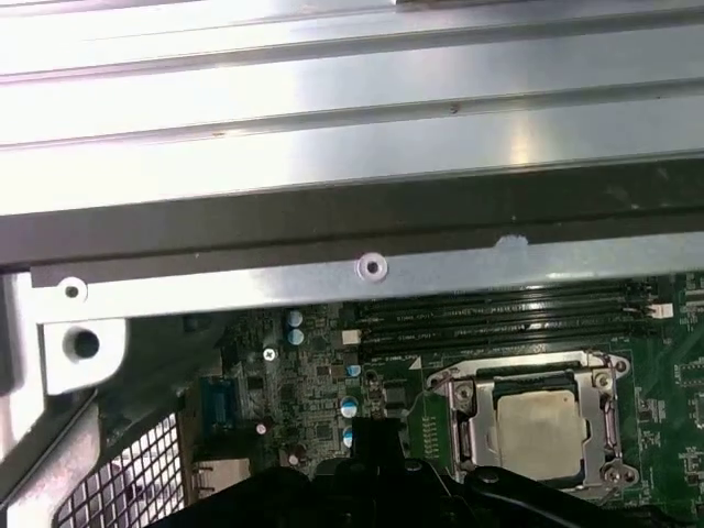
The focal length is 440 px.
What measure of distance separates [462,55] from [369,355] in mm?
177

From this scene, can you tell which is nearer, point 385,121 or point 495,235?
point 495,235

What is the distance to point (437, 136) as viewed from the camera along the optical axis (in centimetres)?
24.9

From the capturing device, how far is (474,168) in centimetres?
24.9

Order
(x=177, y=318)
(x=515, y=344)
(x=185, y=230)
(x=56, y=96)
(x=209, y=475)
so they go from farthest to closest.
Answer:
(x=56, y=96)
(x=515, y=344)
(x=209, y=475)
(x=177, y=318)
(x=185, y=230)

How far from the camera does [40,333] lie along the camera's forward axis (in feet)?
0.241

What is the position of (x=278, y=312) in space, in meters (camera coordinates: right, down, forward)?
(-0.036, 0.022, 0.221)

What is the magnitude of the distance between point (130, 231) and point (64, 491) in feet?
0.190

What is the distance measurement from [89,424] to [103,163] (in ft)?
0.667

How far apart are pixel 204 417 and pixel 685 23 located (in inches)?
13.37

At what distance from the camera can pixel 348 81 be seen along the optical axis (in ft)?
0.812

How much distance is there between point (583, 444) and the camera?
212 mm

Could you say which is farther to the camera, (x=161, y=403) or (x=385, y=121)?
(x=385, y=121)

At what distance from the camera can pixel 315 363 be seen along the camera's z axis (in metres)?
0.221

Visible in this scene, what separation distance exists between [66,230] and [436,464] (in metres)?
0.203

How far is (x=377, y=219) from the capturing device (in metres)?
0.070

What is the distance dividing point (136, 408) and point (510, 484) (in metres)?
0.100

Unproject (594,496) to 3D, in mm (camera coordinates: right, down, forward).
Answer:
(123, 114, 216)

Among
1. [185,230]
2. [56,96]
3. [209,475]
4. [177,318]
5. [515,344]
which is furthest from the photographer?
[56,96]

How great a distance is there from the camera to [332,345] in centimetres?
22.0

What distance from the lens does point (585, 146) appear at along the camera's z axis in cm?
24.8

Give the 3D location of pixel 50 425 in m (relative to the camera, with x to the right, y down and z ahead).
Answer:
(-0.056, 0.029, 0.081)

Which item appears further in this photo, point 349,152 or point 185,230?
point 349,152
